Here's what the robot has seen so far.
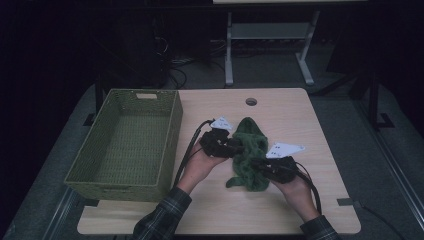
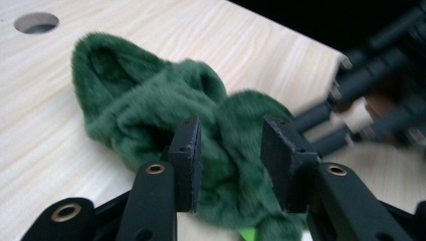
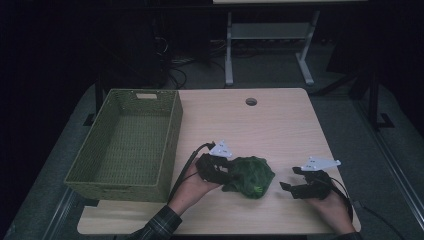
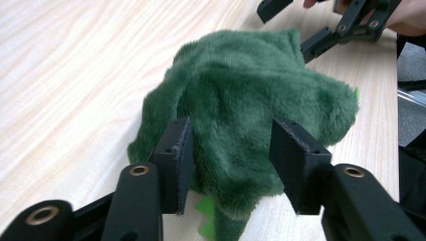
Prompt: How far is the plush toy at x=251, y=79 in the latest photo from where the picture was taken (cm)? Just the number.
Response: 12.6

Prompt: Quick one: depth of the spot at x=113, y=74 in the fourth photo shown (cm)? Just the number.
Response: 21.7

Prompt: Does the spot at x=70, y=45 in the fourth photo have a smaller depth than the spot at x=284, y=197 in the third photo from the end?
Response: No

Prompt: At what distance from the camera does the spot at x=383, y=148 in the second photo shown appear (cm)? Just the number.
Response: 26.3

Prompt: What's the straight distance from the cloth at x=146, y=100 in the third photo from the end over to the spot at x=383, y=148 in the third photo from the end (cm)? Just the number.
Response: 28.0

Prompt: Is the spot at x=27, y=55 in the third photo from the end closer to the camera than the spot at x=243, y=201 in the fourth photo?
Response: No

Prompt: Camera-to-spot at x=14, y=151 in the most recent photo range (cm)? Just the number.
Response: 16.8

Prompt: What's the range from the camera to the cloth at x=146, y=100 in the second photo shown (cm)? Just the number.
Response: 17.0

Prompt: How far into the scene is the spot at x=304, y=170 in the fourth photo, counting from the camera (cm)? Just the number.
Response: 7.1

